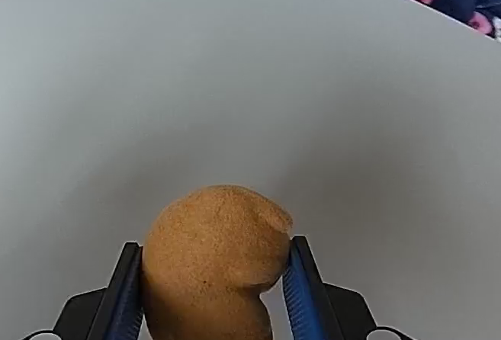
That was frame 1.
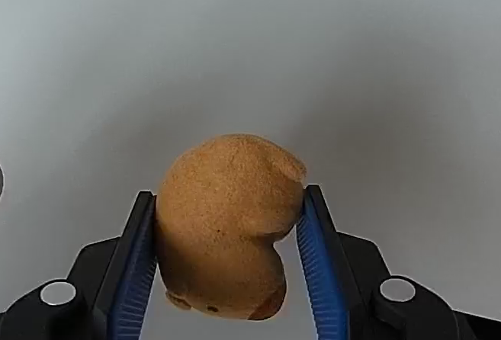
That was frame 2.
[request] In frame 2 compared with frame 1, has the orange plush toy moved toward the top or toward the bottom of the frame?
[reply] toward the top
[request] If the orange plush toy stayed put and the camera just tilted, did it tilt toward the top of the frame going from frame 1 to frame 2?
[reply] no
